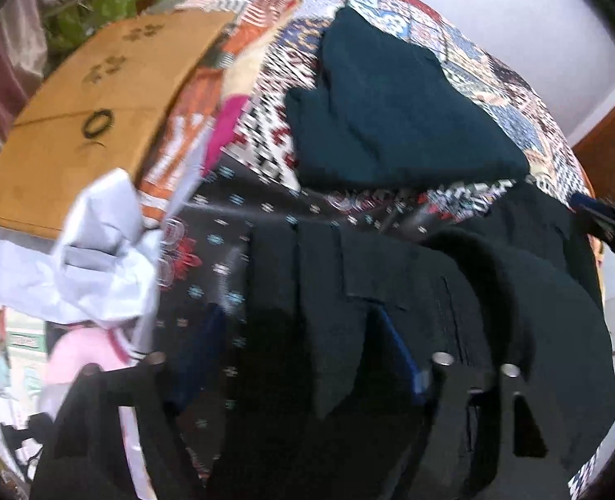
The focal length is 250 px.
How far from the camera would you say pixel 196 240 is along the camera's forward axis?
5.40 inches

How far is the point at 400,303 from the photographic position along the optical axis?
0.416 feet

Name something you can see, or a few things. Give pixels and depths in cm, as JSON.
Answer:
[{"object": "patterned bedspread", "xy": [273, 112], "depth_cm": 18.1}, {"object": "dark dotted cloth", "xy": [224, 231], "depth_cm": 14.6}, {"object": "folded dark teal garment", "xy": [394, 112], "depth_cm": 21.2}]

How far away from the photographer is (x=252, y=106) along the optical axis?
17.1 cm

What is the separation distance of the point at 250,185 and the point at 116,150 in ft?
0.540

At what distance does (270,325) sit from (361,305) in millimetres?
45

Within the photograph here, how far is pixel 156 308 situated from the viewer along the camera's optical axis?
0.137m

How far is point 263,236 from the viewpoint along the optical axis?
0.139m

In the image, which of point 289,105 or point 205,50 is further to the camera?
point 205,50

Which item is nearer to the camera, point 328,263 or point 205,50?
point 328,263

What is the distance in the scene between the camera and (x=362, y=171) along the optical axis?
0.194 m

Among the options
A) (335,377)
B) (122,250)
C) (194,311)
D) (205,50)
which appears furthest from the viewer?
(205,50)

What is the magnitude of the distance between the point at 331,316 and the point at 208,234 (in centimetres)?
8.3

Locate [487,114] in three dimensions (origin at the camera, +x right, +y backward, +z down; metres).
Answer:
(0.230, -0.227, -0.168)

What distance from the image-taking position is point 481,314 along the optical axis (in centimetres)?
12.2

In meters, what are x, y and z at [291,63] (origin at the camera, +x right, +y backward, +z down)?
(-0.018, -0.255, -0.233)

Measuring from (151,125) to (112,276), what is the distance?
0.522ft

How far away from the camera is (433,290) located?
13.5 cm
